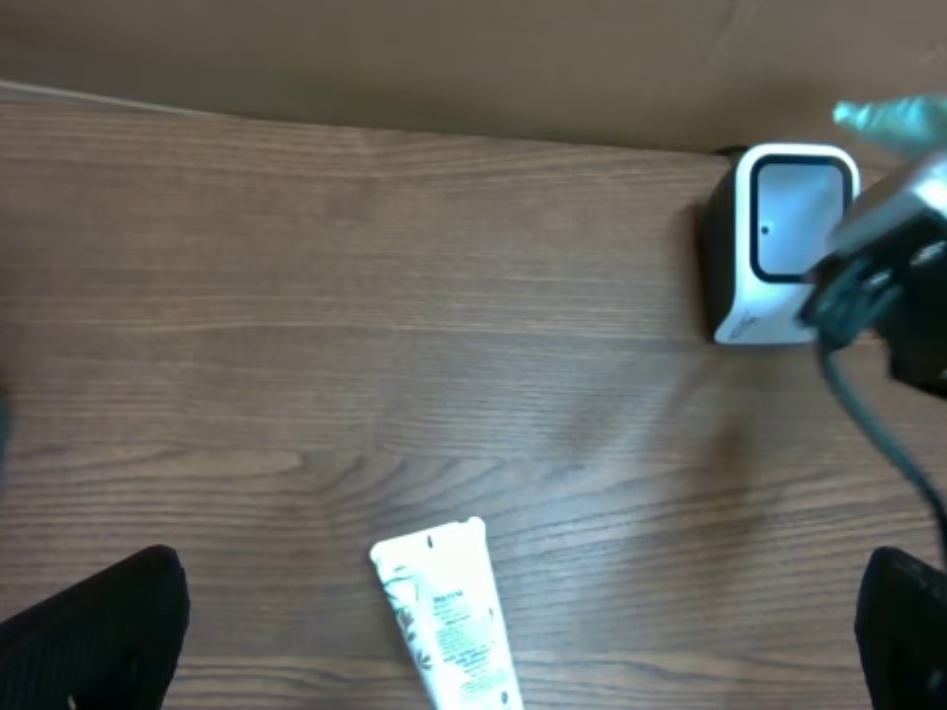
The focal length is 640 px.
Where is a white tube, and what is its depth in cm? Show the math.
Location: (433, 563)
Endpoints: (403, 633), (500, 612)
Apparent size = sqrt((500 - 403)**2 + (633 - 612)**2) = 99 px
Actual size ~ 5.9 cm
Distance = focal length * actual size / apparent size = 640 * 5.9 / 99 = 38.1 cm
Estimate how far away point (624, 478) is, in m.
0.438
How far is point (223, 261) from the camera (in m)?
0.453
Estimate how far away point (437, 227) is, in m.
0.479
